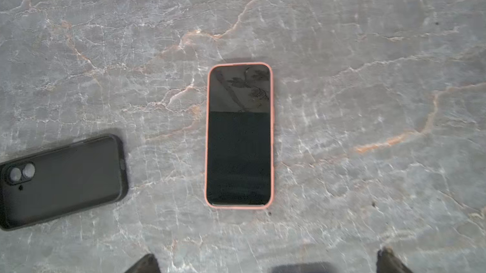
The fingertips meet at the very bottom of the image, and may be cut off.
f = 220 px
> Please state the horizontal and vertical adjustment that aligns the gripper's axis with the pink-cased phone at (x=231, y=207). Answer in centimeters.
left by 3.5 centimeters; down by 7.3 centimeters
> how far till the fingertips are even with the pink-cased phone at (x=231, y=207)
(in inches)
4.6 inches
